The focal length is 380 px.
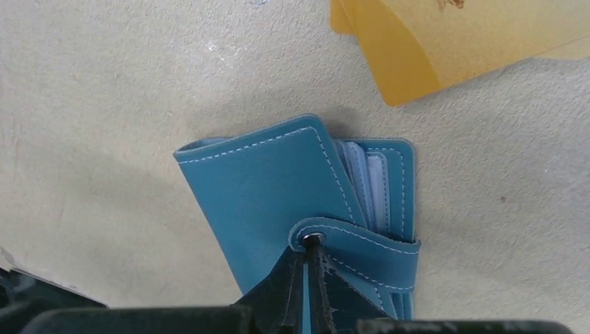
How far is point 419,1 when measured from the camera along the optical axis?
0.267 feet

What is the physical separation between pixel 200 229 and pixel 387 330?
0.139 m

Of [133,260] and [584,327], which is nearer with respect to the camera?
[584,327]

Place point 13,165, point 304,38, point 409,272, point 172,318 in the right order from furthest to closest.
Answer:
1. point 13,165
2. point 409,272
3. point 304,38
4. point 172,318

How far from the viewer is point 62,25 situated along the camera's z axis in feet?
0.433

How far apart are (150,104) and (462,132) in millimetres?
102

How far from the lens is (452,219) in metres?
0.118

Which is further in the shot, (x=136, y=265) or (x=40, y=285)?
(x=40, y=285)

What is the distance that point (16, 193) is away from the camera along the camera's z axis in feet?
0.639

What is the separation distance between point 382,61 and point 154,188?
0.108 metres

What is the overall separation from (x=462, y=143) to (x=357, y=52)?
3.8cm

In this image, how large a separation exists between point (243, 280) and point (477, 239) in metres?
0.089

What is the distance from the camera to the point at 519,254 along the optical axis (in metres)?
0.116

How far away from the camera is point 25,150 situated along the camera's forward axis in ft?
0.570

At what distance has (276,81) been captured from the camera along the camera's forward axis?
4.54 inches

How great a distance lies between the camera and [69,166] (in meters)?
0.169

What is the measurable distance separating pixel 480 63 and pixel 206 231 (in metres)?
0.121

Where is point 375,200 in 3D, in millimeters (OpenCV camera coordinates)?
(26, 11, 122)

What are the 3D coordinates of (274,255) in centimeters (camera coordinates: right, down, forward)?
(-0.8, 3.3, 14.2)

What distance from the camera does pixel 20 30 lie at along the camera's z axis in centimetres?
13.9

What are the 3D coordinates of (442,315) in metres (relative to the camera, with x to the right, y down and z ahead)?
(0.056, 0.056, 0.140)

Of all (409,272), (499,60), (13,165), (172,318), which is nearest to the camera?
(172,318)
